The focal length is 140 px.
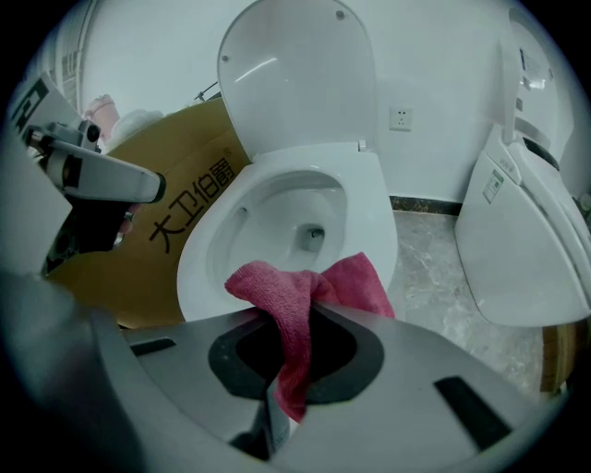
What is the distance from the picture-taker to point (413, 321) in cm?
37.1

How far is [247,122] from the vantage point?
30.8cm

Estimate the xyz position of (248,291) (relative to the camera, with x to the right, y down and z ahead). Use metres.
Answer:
(-0.034, 0.040, 0.089)

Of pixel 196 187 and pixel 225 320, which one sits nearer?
pixel 225 320

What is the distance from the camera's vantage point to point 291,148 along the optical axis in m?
0.34

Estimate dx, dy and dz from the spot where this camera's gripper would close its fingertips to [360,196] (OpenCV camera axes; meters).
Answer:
(0.106, -0.112, 0.103)

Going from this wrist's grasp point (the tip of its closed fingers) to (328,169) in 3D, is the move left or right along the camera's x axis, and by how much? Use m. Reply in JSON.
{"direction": "right", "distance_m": 0.068}

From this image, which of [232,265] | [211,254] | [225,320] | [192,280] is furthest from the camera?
[232,265]

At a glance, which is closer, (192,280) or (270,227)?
(192,280)

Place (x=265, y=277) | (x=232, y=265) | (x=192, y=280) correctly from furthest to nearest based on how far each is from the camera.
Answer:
(x=232, y=265) → (x=192, y=280) → (x=265, y=277)

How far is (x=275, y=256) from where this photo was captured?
0.40m

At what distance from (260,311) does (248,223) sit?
32.3cm

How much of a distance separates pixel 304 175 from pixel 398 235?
1.814ft

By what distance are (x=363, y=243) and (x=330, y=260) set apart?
19.9 centimetres

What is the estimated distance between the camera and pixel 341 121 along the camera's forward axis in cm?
25.7

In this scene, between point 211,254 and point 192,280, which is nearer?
point 192,280

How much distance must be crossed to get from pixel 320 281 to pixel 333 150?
0.31m

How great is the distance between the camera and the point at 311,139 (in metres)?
0.31

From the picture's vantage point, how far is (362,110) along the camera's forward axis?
222 mm

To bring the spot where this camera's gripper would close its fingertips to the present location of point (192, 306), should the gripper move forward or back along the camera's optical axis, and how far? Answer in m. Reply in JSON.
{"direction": "forward", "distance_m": 0.046}

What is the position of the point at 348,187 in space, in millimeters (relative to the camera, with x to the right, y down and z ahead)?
(87, -80, 230)

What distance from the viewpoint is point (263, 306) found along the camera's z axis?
0.268 feet

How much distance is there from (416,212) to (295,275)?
33.65 inches

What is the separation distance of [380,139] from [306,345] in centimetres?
66.5

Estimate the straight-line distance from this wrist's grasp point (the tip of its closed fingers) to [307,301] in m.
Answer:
0.02

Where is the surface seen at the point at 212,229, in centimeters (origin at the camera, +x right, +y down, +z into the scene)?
(-17.2, -0.6, 25.3)

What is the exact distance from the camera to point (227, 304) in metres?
0.16
